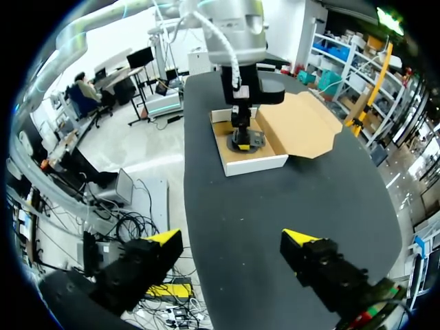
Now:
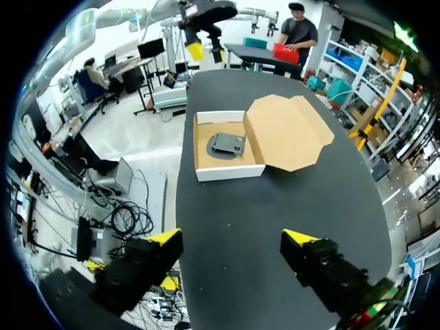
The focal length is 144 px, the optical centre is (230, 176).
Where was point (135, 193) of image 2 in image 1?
[137, 203]
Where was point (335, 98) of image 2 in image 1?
[326, 90]
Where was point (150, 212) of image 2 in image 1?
[155, 221]
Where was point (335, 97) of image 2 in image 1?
[326, 89]
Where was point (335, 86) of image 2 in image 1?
[325, 79]
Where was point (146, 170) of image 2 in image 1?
[146, 179]
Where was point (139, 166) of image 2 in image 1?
[139, 176]
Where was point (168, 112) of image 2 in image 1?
[162, 120]
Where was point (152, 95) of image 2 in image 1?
[146, 104]
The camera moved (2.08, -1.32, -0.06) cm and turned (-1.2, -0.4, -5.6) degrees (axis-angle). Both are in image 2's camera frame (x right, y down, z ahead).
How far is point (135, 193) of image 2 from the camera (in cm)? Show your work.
Same point in image 1: (137, 203)
Lens distortion: too large to triangulate
Depth by eye ≈ 94.2 cm
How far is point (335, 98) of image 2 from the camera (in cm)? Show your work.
Same point in image 1: (326, 90)
Lens distortion: too large to triangulate
Depth by eye ≈ 185.4 cm
